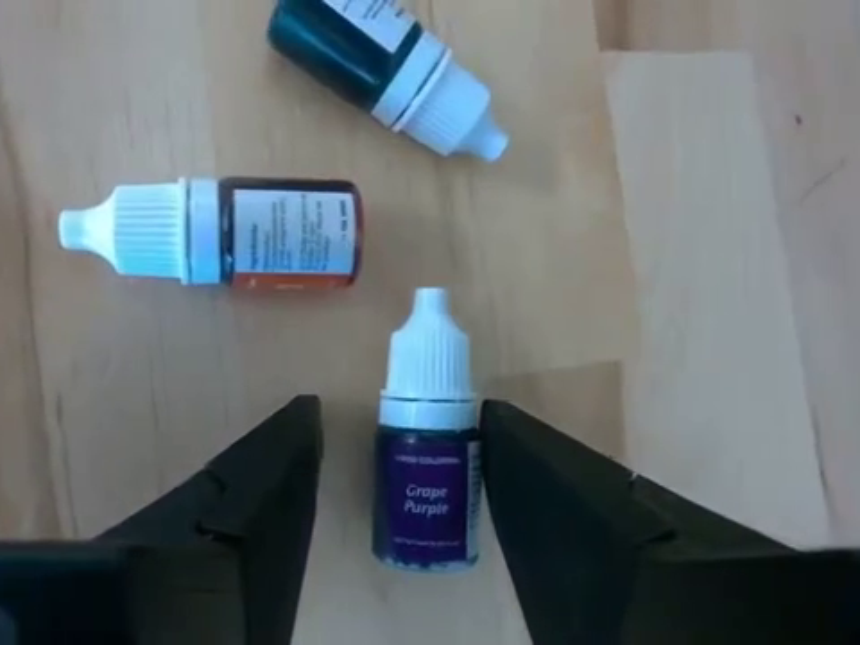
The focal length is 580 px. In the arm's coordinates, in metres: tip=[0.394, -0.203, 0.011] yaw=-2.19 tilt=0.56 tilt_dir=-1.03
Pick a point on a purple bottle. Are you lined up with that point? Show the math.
Purple bottle: pixel (429, 477)
Going straight down, the gripper lands at: (408, 430)
Gap right in the picture ≈ -0.002 m
Gap up in the picture ≈ -0.008 m
Picture right, in the arm's axes = (cos(yaw), sin(yaw)) = (cos(-2.19), sin(-2.19)) = (-0.580, -0.814)
Picture up, in the arm's axes = (-sin(yaw), cos(yaw)) = (0.814, -0.580)
Move = gap right × picture right + gap up × picture up = -0.002 × (-0.580, -0.814) + (-0.008) × (0.814, -0.580) = (-0.005, 0.006) m
Goal = tip + move = (0.394, -0.203) + (-0.005, 0.006) = (0.389, -0.197) m
Length of the move = √((-0.005)² + 0.006²) = 0.008 m
Lined up (within 0.02 m)? 0.008 < 0.02, so yes
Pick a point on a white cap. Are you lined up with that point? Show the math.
White cap: pixel (149, 230)
Going straight down, the gripper lands at: (408, 430)
Gap right in the picture ≈ -0.046 m
Gap up in the picture ≈ 0.031 m
Picture right, in the arm's axes = (cos(yaw), sin(yaw)) = (cos(-2.19), sin(-2.19)) = (-0.580, -0.814)
Picture up, in the arm's axes = (-sin(yaw), cos(yaw)) = (0.814, -0.580)
Move = gap right × picture right + gap up × picture up = -0.046 × (-0.580, -0.814) + 0.031 × (0.814, -0.580) = (0.052, 0.019) m
Goal = tip + move = (0.394, -0.203) + (0.052, 0.019) = (0.446, -0.184) m
Length of the move = √(0.052² + 0.019²) = 0.055 m
Lined up (within 0.02 m)? 0.055 ≥ 0.02, so no
